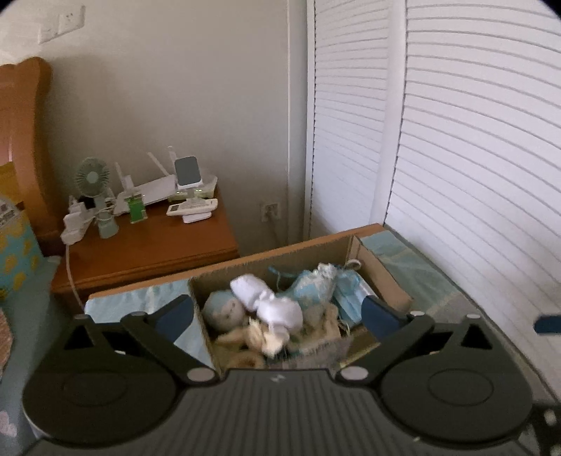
d_depth(point x=259, y=134, the box at x=386, y=277) (cm):
55.0
farther item, point x=115, y=292 vs the white cloth at x=270, y=303:
point x=115, y=292
distant one of point x=372, y=247, the wooden nightstand at x=147, y=246:
wooden nightstand at x=147, y=246
